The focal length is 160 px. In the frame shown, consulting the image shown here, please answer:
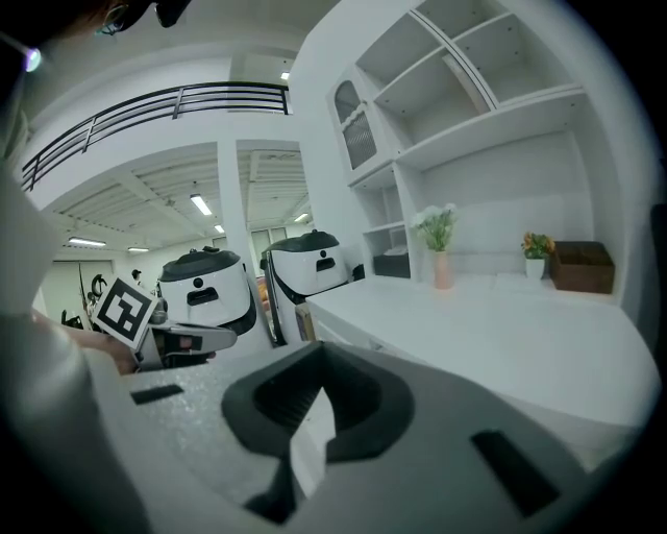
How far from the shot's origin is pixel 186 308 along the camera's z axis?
2.116ft

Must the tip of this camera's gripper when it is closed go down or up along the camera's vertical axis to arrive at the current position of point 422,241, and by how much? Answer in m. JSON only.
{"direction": "up", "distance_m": 0.156}

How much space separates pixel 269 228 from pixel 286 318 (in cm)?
373.8

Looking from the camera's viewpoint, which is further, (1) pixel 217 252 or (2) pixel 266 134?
(2) pixel 266 134

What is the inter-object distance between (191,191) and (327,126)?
2817 mm

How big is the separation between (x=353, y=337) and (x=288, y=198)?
4502 millimetres

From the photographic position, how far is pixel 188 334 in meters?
0.154

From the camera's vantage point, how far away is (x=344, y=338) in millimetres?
462

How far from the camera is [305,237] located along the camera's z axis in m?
1.059

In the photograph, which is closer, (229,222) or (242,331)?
(242,331)

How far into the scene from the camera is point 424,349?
0.240m

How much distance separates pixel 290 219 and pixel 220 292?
4062mm

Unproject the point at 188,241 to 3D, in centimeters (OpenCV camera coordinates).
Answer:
(-422.5, -73.9, 388.6)

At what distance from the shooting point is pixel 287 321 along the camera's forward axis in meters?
1.105

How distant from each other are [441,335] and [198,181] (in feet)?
11.358

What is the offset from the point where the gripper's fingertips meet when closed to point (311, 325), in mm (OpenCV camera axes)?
(-63, 232, 605)

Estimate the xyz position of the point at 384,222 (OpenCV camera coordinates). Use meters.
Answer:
(0.344, -0.254, 0.881)

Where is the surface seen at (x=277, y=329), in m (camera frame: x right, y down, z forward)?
(-0.449, 0.595, 1.376)

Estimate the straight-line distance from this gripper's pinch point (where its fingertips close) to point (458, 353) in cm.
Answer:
27.2

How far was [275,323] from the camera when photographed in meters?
1.391

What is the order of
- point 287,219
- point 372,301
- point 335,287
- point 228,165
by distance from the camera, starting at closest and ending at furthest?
point 372,301, point 335,287, point 228,165, point 287,219

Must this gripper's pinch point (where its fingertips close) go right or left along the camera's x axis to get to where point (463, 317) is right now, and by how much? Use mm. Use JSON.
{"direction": "right", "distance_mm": 328}

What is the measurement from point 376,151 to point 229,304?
1.050m

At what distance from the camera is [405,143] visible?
582 mm

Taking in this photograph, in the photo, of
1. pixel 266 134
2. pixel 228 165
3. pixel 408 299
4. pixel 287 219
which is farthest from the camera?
pixel 287 219

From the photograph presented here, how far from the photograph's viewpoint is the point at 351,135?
25.76 inches

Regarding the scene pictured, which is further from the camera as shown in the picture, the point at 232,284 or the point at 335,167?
the point at 335,167
